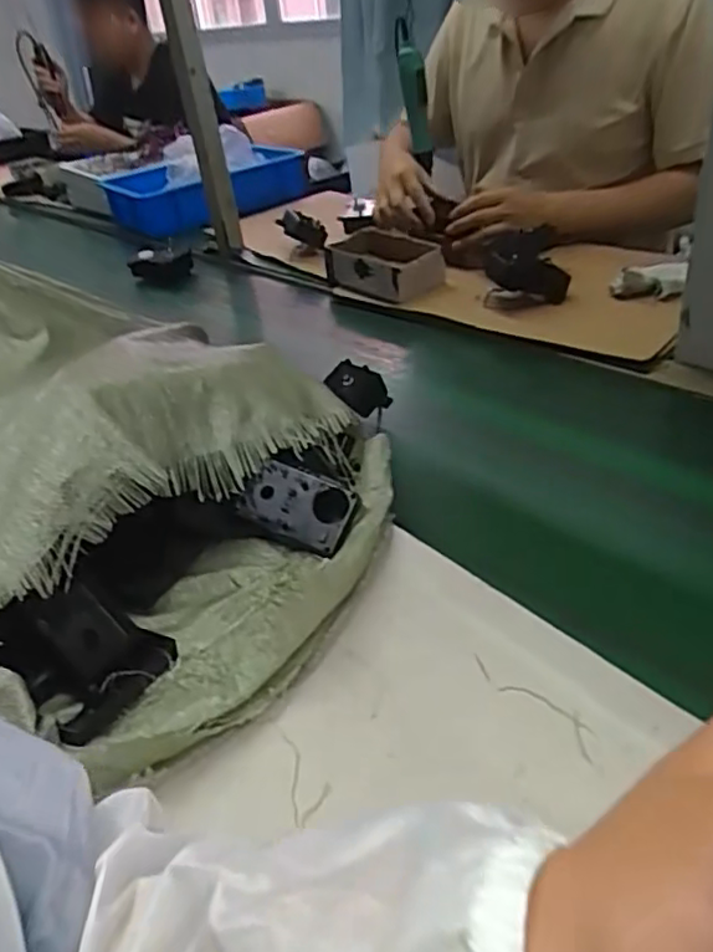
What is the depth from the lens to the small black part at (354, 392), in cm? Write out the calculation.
Edge pixels: (337, 364), (386, 409)
Physical size across the line of sight ≈ 7.1 cm
Size in pixels = √((386 - 337)² + (409 - 364)²) = 67 px
Focal length ≈ 710 px
Distance from the camera = focal length × physical size / size in pixels = 710 × 7.1 / 67 = 75.2 cm
